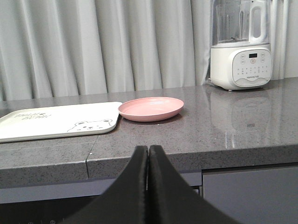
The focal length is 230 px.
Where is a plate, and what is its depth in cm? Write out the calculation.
Location: (151, 108)
Edge pixels: (118, 109), (181, 109)
Apparent span = 181 − 118 = 63 px
True span ≈ 19.3 cm
Depth = focal length × true span ÷ apparent span = 230 × 19.3 ÷ 63 = 70.5 cm
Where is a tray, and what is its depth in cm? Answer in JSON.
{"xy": [52, 120], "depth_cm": 69.8}
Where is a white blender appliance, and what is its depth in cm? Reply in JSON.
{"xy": [239, 52], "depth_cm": 82.3}
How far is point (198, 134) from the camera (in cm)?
52.6
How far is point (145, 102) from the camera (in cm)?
76.9
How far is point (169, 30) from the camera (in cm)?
101.8
